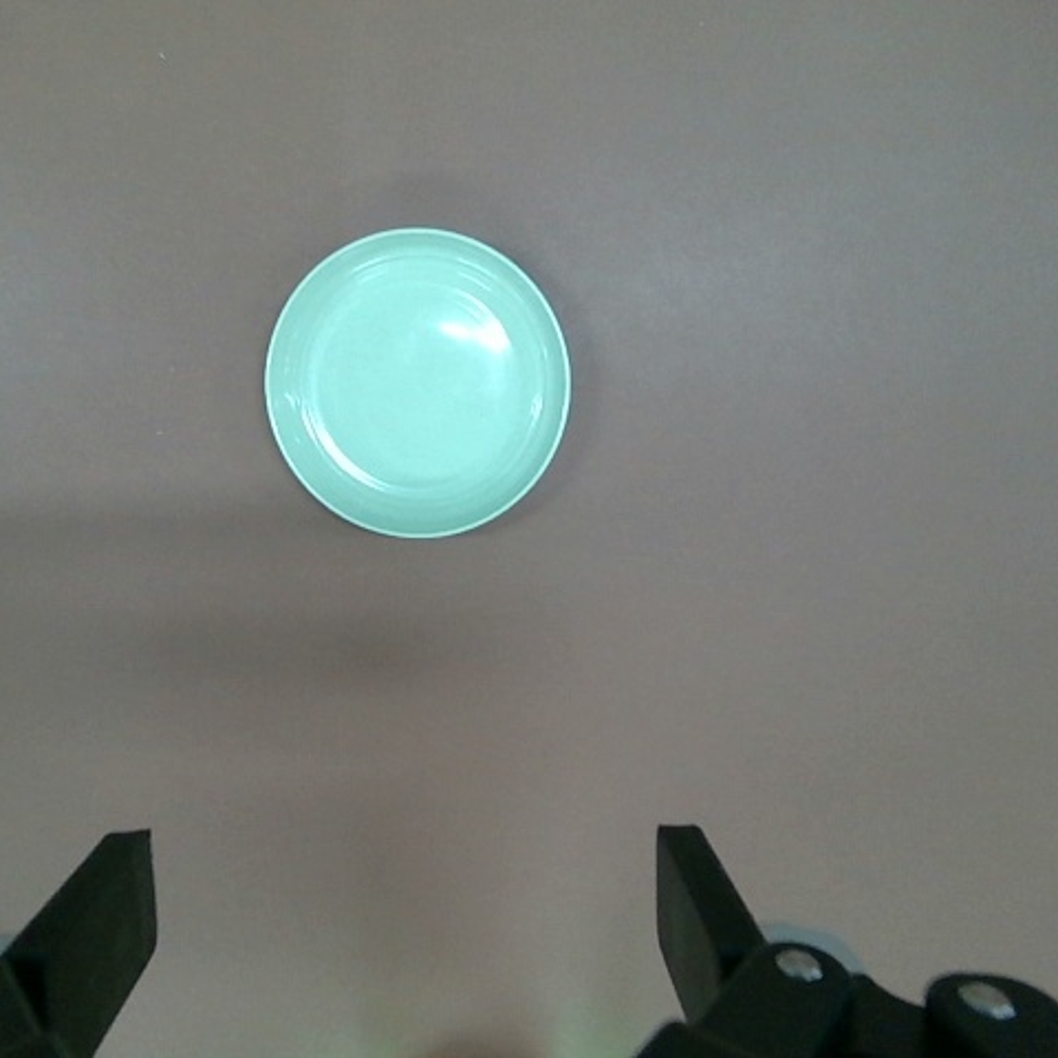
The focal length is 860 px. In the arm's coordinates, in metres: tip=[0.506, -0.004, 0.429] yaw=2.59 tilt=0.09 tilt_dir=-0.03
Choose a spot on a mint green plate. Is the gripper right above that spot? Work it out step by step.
Mint green plate: at (415, 382)
Going straight down, the gripper lands at: (488, 523)
Gap right in the picture ≈ -0.050 m
Gap up in the picture ≈ 0.093 m
Picture right, in the arm's axes = (cos(yaw), sin(yaw)) = (cos(2.59), sin(2.59)) = (-0.852, 0.524)
Picture up, in the arm's axes = (-sin(yaw), cos(yaw)) = (-0.524, -0.852)
Move = gap right × picture right + gap up × picture up = -0.050 × (-0.852, 0.524) + 0.093 × (-0.524, -0.852) = (-0.006, -0.105) m
Goal = tip + move = (0.506, -0.004) + (-0.006, -0.105) = (0.500, -0.109) m
Length of the move = √((-0.006)² + (-0.105)²) = 0.105 m
Lined up (within 0.02 m)? 0.105 ≥ 0.02, so no
